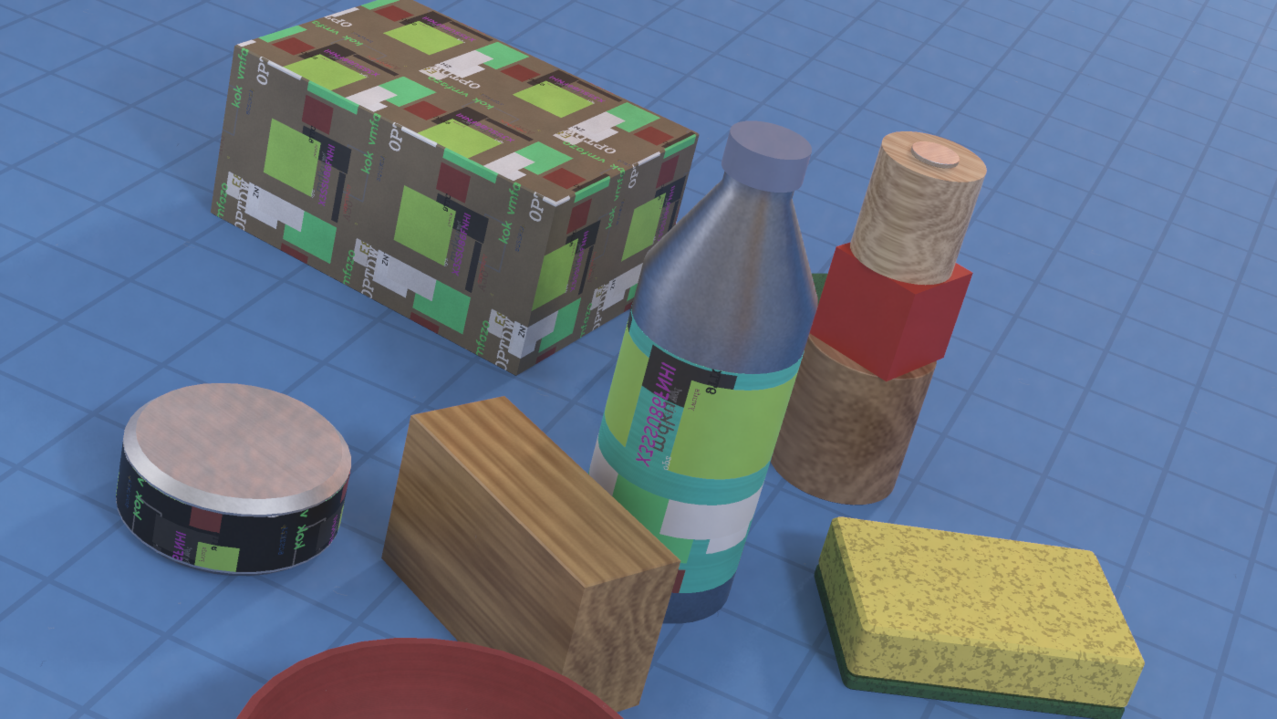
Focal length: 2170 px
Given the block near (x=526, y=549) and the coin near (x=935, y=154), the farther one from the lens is the coin.
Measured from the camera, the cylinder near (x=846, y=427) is 91.8 centimetres away.
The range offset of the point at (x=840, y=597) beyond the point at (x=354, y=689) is 13.7 centimetres.
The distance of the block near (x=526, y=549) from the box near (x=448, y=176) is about 24.9 centimetres.
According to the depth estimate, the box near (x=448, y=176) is 94.9 centimetres from the camera.
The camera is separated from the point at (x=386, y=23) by 104.9 centimetres.
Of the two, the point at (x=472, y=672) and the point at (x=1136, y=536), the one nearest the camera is the point at (x=472, y=672).
